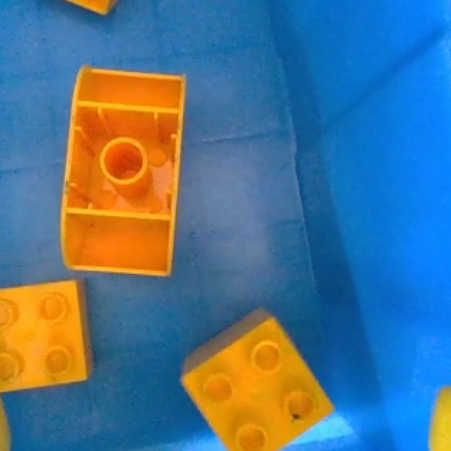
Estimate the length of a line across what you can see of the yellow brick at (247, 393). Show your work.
Physical span ≈ 3.2 cm
Edges: (208, 420), (301, 357)
Span in the image = √((301 - 208)² + (420 - 357)²) = 112 px
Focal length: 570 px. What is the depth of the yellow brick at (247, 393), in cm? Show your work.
Distance from the camera = focal length · physical span / span in the image = 570 · 3.2 / 112 = 16.3 cm
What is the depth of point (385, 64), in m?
0.123
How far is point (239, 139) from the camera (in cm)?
20.4
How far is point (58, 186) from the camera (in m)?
0.199
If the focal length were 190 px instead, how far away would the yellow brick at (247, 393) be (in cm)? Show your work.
Distance from the camera = focal length · physical span / span in the image = 190 · 3.2 / 112 = 5.4 cm
